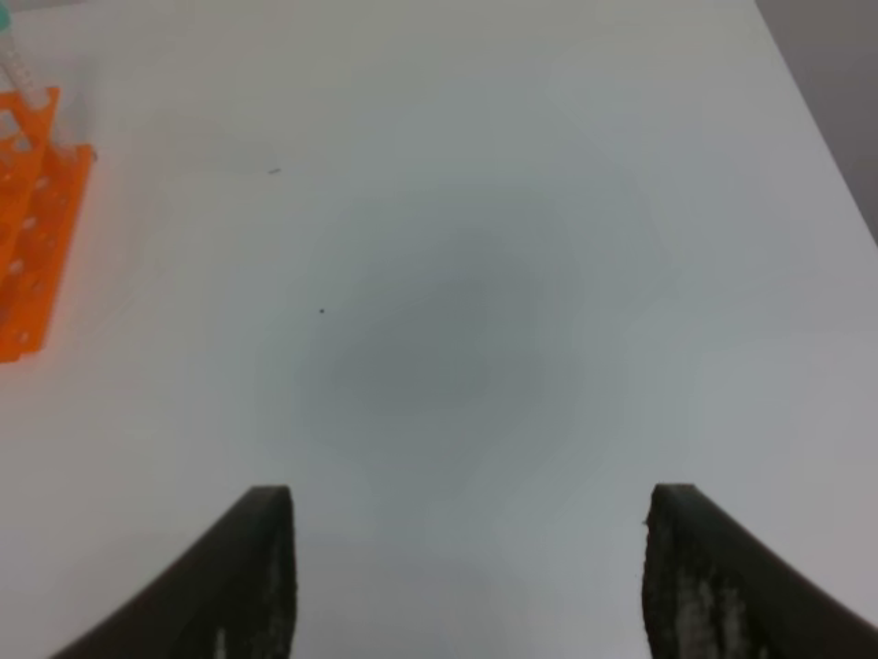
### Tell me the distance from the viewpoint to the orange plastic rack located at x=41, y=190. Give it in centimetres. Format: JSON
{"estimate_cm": 51.3}

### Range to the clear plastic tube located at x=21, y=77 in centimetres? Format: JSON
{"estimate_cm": 49.7}

